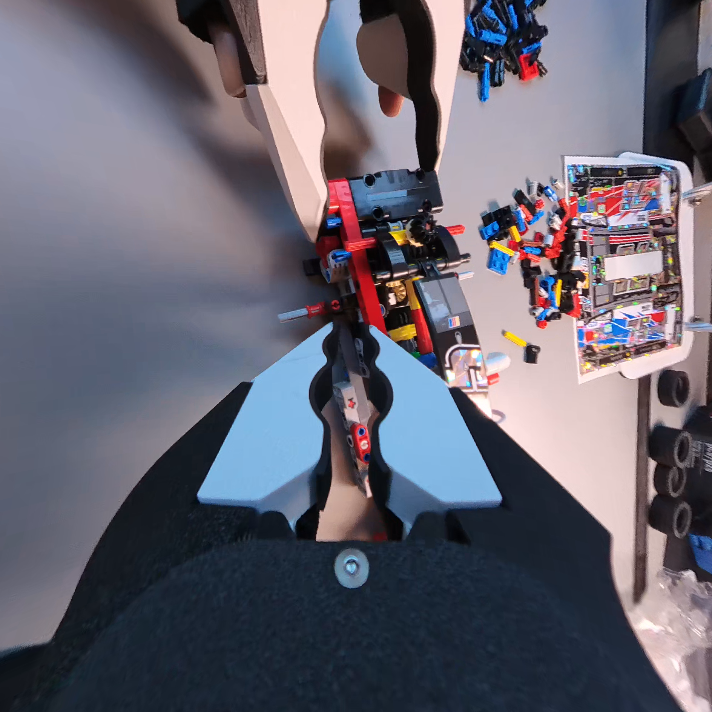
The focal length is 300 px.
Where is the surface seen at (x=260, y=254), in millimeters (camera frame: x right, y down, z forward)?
(-52, -55, 165)

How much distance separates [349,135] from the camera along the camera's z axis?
18.3 centimetres

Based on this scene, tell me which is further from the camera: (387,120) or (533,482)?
(387,120)

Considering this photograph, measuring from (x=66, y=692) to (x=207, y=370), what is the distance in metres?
0.129

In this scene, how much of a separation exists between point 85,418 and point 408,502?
150 millimetres

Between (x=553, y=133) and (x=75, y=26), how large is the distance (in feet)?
1.045

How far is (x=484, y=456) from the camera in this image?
0.073 m

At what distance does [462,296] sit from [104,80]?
18.7 centimetres

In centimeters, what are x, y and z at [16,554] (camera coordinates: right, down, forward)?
(-14.5, 8.4, 12.8)

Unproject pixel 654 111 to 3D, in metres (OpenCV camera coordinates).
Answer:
(0.315, -0.258, 0.322)

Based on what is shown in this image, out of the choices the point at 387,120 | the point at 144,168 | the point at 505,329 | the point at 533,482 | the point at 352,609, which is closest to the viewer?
the point at 352,609

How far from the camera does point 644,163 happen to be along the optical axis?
300 millimetres

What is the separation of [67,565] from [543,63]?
452mm

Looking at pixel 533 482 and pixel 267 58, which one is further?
pixel 267 58

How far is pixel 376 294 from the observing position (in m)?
0.146

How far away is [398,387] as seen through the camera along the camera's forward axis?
95 mm

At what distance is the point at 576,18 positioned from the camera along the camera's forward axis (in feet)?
0.862

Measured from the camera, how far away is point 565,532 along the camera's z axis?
0.059 m

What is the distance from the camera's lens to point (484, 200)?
230 millimetres

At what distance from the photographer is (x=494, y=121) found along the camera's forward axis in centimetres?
23.0

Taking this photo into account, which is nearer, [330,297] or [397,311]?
[397,311]

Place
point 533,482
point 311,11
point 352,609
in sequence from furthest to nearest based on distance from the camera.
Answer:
1. point 311,11
2. point 533,482
3. point 352,609

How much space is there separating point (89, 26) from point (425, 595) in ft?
0.769
